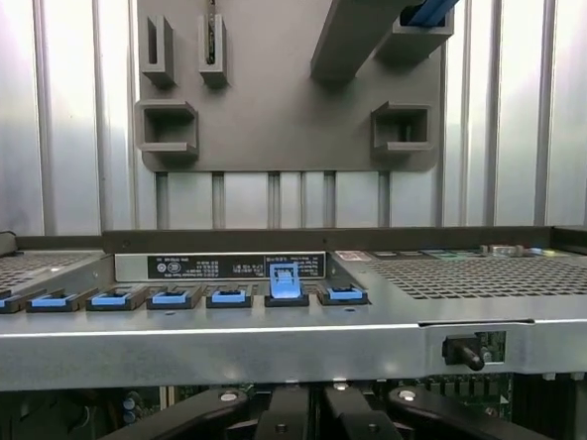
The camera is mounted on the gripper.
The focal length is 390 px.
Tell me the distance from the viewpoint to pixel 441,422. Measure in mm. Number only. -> 90
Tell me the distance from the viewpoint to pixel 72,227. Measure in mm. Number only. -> 275
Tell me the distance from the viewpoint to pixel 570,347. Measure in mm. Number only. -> 120
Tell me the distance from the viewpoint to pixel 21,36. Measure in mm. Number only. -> 266
